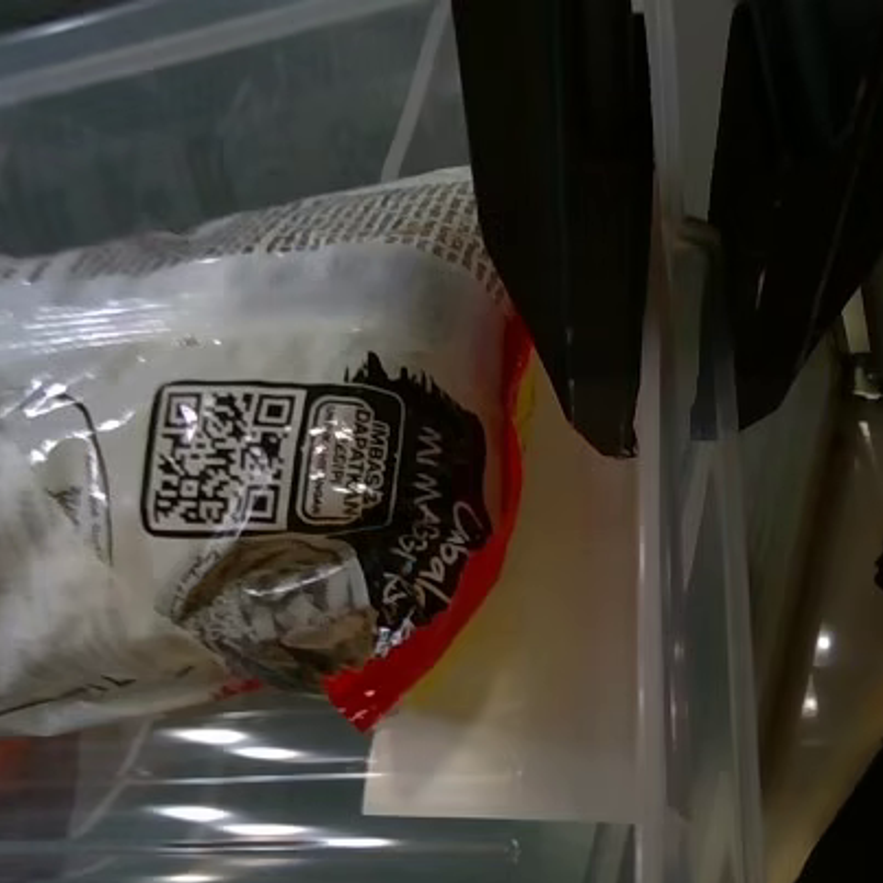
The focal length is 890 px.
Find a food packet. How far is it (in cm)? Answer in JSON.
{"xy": [187, 469], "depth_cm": 8.9}
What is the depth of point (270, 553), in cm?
8.8
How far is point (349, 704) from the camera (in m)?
0.094
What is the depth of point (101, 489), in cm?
9.4
